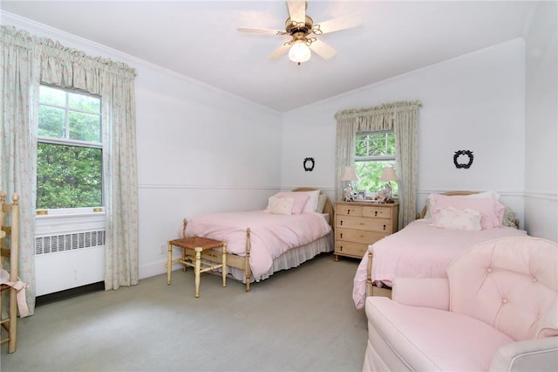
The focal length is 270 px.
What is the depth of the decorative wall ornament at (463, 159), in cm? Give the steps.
Edge pixels: (452, 159), (474, 159)
Actual size: about 28.1 cm
Size in pixels = 474 - 452 = 22 px
Depth = focal length * actual size / size in pixels = 270 * 28.1 / 22 = 344.9 cm
